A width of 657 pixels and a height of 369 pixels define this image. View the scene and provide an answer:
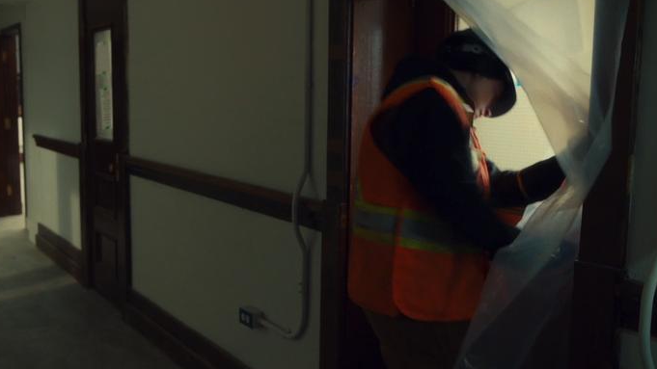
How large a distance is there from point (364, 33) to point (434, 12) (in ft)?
0.79

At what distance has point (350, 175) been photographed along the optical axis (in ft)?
7.05

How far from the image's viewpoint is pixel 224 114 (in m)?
2.85

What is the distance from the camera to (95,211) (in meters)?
4.45

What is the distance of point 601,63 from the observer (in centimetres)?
138

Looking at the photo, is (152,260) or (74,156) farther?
(74,156)

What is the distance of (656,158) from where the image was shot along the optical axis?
134 cm

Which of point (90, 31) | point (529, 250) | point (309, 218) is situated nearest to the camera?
point (529, 250)

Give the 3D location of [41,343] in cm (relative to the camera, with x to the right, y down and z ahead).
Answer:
(-143, 79, 353)

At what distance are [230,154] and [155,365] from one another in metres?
1.12

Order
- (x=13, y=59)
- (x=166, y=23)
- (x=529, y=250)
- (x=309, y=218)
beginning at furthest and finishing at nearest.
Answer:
(x=13, y=59)
(x=166, y=23)
(x=309, y=218)
(x=529, y=250)

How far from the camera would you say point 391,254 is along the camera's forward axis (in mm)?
1760

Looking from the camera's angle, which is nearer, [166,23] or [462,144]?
[462,144]

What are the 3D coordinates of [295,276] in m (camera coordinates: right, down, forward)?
(-0.11, 0.32, 2.47)

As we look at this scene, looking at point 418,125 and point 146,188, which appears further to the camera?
point 146,188

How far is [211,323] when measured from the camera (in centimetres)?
306

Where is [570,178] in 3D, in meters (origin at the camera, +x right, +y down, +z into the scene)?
(0.48, -0.01, 1.45)

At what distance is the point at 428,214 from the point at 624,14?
0.62 metres

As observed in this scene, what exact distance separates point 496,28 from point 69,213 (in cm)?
407

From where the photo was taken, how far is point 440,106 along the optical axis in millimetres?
1637

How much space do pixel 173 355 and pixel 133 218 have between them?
867mm

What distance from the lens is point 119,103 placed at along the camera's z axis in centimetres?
387

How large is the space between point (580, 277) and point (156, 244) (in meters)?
2.50
